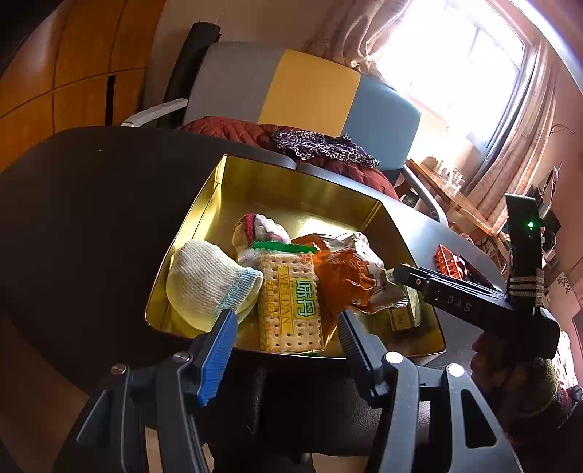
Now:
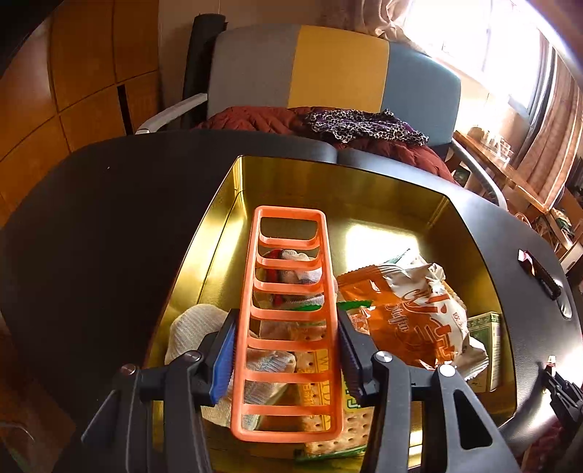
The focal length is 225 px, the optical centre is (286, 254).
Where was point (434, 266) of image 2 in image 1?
[360, 234]
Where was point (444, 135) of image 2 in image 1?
[396, 161]
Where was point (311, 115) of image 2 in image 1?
[277, 133]
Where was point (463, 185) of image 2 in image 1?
[411, 206]
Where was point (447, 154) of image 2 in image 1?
[398, 179]
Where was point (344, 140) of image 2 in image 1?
[304, 158]
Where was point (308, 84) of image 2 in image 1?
[280, 104]
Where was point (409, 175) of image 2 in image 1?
[353, 185]
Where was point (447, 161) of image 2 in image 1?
[398, 186]
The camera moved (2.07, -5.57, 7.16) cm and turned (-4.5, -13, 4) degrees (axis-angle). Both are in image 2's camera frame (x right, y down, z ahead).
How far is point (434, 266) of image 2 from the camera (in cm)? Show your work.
Match in image 1: (360, 234)
Lens distortion: too large to triangulate
Depth ≈ 14.0 cm
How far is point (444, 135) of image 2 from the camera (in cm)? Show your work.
Match in image 1: (396, 161)
Lens distortion: too large to triangulate
Depth ≈ 71.6 cm
